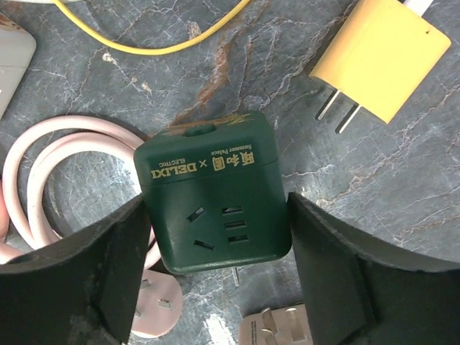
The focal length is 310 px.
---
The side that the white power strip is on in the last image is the left.
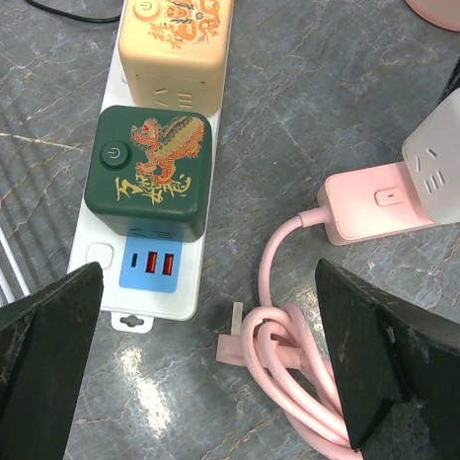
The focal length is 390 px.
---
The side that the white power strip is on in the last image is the left.
